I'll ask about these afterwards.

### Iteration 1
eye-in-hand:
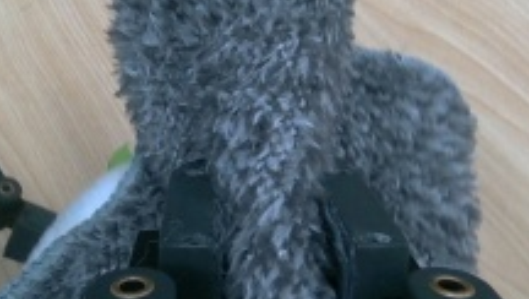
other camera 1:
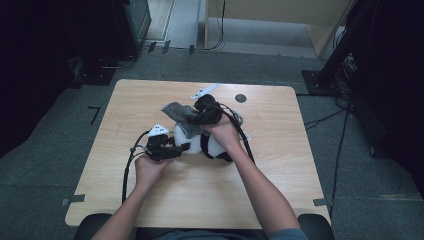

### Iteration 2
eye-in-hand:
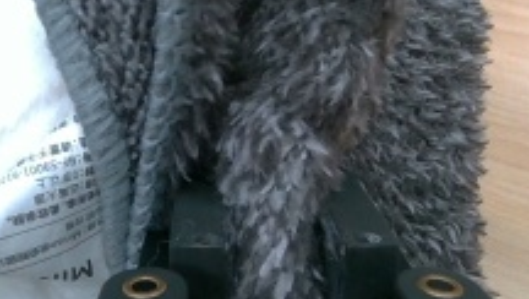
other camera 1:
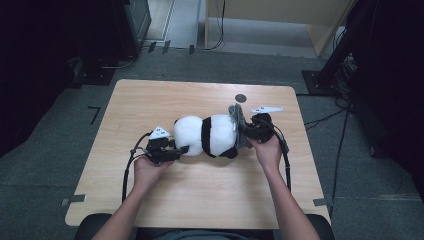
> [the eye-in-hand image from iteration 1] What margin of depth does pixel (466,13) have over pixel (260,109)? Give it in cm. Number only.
21.6
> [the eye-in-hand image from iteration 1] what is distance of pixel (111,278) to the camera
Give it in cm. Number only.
7.0
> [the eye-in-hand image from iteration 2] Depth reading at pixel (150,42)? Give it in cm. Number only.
8.8
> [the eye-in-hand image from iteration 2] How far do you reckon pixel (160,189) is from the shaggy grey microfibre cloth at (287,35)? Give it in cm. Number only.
3.3
